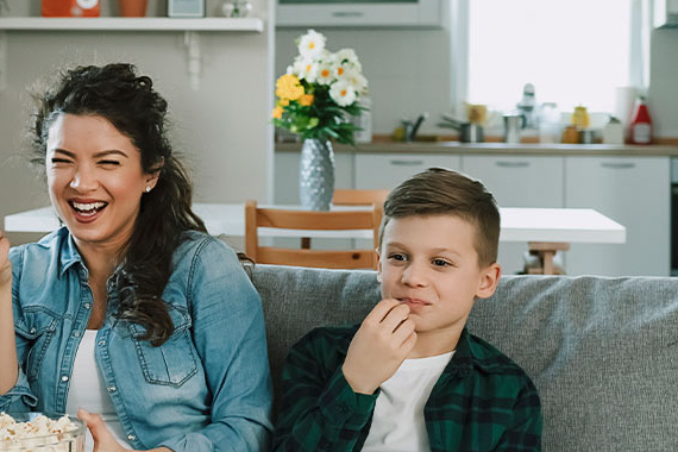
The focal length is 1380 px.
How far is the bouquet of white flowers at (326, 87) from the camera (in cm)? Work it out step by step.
Edge pixels: (320, 32), (320, 140)
Real span ≈ 32.4 cm
Apparent span = 140 - 32 = 108 px
Depth = focal length * real span / apparent span = 1380 * 32.4 / 108 = 414.0 cm
